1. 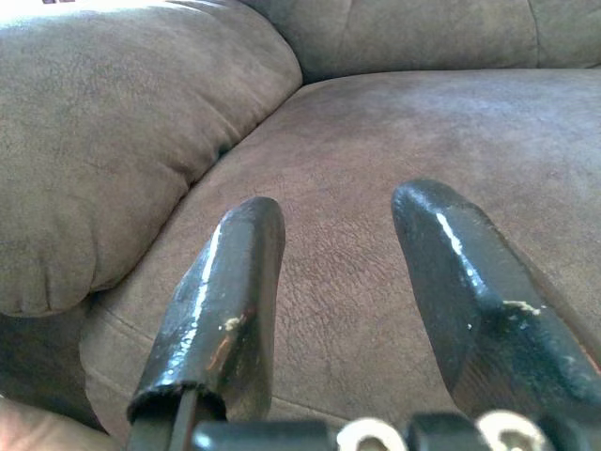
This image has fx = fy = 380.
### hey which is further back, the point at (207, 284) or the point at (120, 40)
The point at (120, 40)

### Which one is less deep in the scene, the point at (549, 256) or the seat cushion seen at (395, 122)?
The point at (549, 256)

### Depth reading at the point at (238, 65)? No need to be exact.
Roughly 42cm

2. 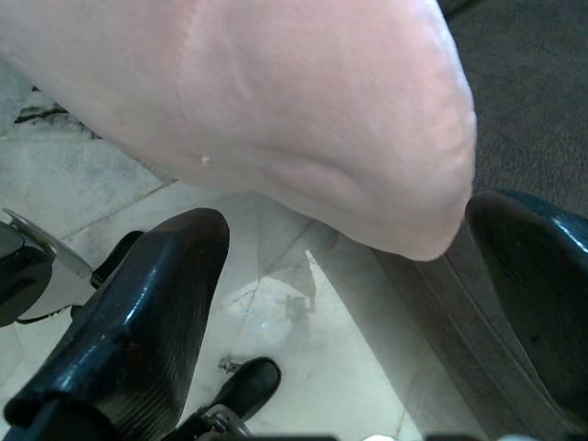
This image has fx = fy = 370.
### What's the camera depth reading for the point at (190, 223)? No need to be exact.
Roughly 8cm

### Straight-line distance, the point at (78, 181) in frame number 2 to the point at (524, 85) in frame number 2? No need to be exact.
Roughly 74cm

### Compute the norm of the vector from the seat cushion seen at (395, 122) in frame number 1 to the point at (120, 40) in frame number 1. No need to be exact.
Roughly 24cm

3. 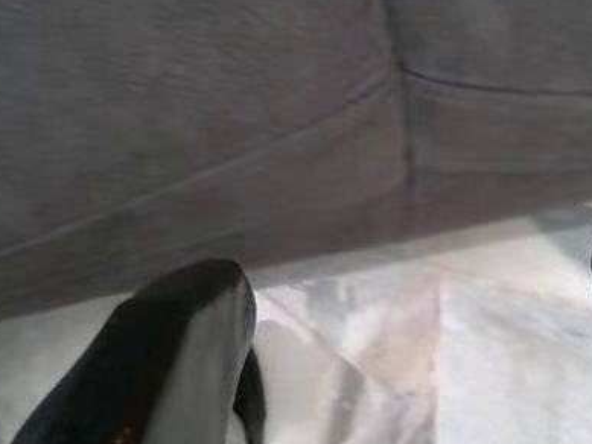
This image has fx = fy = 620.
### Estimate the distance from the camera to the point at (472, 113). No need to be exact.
Roughly 27cm

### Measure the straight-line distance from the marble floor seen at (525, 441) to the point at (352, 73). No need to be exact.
Roughly 51cm

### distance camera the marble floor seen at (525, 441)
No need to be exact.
Roughly 61cm

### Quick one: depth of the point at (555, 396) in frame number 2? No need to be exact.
Roughly 7cm

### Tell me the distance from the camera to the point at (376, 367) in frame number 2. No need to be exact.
Roughly 62cm

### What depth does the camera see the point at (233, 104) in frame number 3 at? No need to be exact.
Roughly 24cm

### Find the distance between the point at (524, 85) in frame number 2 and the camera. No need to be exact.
Roughly 26cm

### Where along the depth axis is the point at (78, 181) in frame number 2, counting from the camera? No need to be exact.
Roughly 71cm

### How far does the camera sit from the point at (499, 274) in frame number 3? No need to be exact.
Roughly 63cm

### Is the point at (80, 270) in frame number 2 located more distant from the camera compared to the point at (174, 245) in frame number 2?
Yes

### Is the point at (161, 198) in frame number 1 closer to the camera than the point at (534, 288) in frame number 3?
Yes

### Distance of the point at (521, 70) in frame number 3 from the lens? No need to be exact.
Roughly 25cm

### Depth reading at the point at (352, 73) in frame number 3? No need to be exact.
Roughly 24cm

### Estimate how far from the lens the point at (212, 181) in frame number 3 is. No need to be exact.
Roughly 27cm

